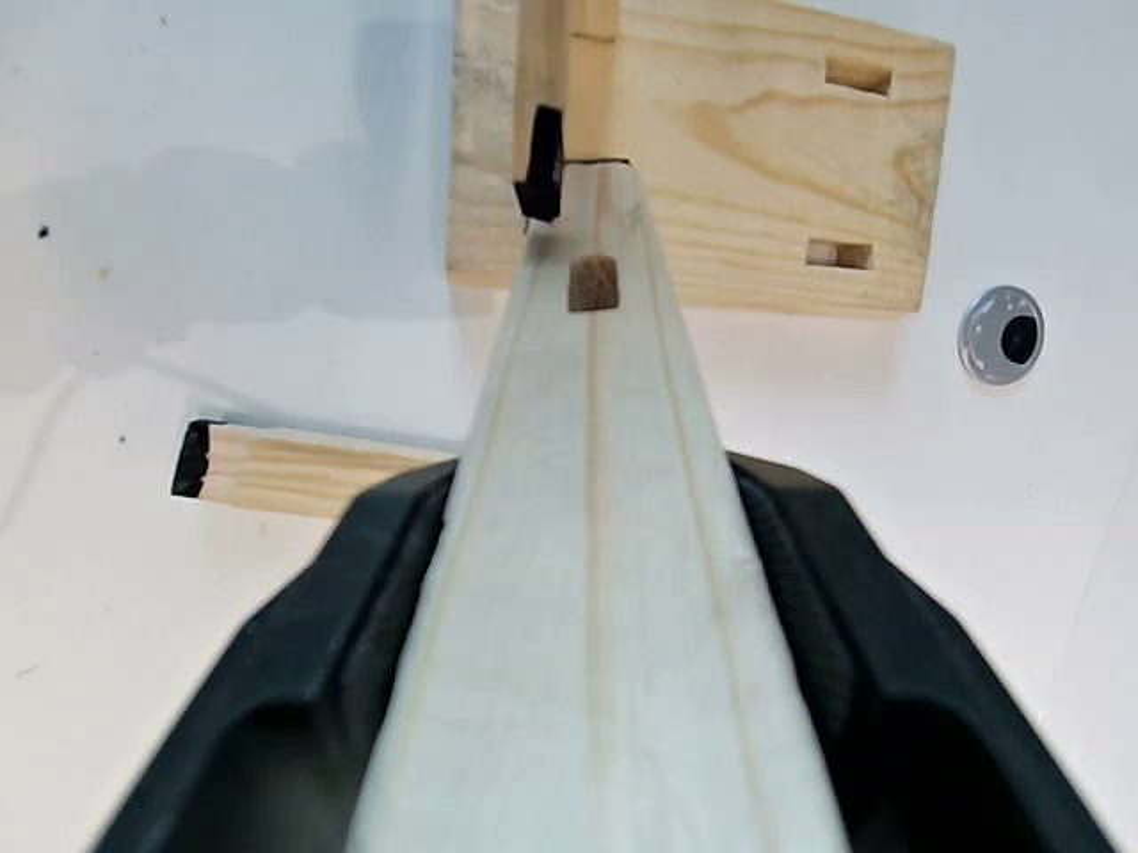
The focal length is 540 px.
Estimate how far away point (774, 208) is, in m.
0.254
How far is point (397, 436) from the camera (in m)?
0.260
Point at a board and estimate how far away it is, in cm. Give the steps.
Position in the image: (779, 128)
Endpoints: (452, 137), (940, 165)
Size in the image = √((940 − 452)² + (165 − 137)²) = 489 px
Physical size ≈ 23.6 cm
Distance from the camera = focal length × physical size / size in the image = 540 × 23.6 / 489 = 26.1 cm
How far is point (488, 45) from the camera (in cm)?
22.9
